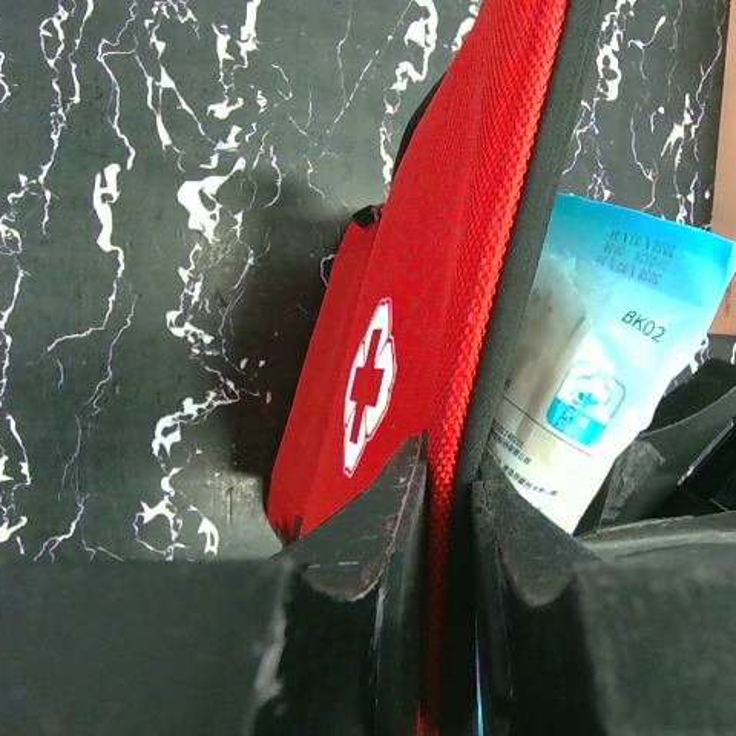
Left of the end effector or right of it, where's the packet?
Right
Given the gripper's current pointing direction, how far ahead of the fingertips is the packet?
0.022 m
